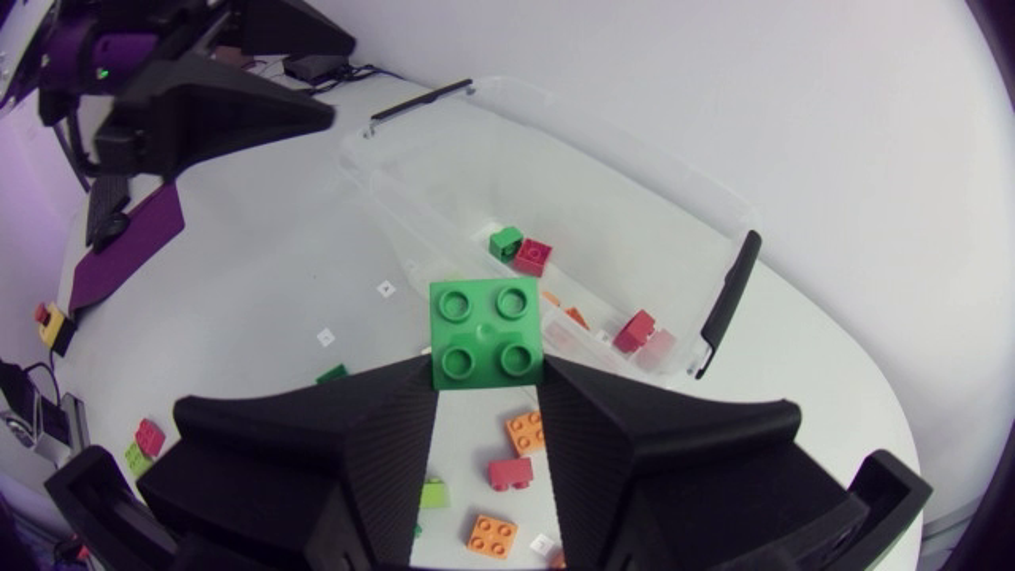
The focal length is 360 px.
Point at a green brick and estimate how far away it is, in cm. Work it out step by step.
Position in the image: (484, 335)
Opposite edges: (431, 336), (539, 330)
Apparent span = √((539 − 431)² + (336 − 330)²) = 108 px
Physical span ≈ 3.0 cm
Distance from the camera = focal length × physical span / apparent span = 360 × 3.0 / 108 = 10.0 cm
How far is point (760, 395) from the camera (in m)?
0.295
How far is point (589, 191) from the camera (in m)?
0.319
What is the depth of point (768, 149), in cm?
34.5
